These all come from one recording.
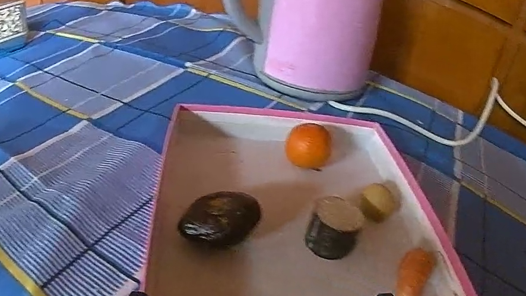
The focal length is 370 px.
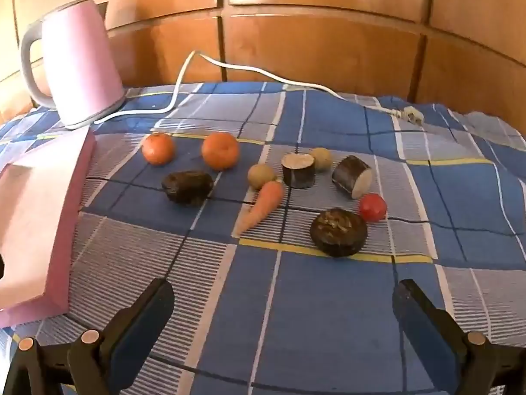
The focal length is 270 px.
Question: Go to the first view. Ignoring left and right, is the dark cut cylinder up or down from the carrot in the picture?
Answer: Up.

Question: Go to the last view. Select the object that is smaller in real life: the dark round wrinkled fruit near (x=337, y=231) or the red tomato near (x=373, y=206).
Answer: The red tomato.

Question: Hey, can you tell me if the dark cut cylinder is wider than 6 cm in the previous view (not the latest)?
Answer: No.

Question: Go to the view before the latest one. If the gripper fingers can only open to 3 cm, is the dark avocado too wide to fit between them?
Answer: Yes.

